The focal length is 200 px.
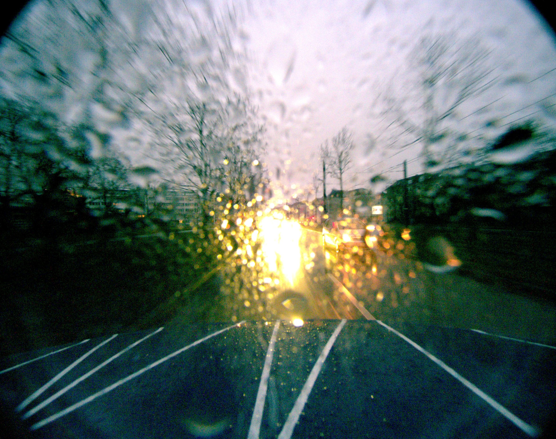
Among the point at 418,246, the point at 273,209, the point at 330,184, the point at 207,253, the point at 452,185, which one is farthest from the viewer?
the point at 452,185

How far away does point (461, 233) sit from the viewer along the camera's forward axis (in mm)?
16686

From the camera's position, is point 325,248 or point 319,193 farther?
point 319,193

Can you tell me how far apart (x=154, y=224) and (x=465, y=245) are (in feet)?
166

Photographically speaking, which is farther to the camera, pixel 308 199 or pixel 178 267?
pixel 308 199

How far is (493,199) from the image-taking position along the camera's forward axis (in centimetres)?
2872

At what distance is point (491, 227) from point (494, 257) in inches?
921

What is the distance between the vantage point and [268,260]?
7.94 metres

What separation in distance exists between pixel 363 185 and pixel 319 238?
14079 mm

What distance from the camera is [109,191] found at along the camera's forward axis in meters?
27.1

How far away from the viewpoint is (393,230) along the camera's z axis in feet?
79.1

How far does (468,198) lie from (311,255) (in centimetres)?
3766

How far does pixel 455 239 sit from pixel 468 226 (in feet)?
62.1

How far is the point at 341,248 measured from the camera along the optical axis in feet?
29.8

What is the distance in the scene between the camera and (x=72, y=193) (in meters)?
32.3

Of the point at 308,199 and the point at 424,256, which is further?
the point at 308,199

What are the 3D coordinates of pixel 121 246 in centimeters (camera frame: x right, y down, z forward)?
(-920, 143, 1139)

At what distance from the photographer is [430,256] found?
23.4 ft

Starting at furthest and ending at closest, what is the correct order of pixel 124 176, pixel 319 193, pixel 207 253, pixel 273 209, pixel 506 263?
pixel 124 176
pixel 319 193
pixel 273 209
pixel 207 253
pixel 506 263

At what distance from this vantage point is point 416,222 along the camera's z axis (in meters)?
41.2

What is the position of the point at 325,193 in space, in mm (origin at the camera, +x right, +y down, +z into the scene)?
(5444, -3304, 22962)

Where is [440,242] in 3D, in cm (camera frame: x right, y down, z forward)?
(938, 122, 1136)

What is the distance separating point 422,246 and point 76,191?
173 feet
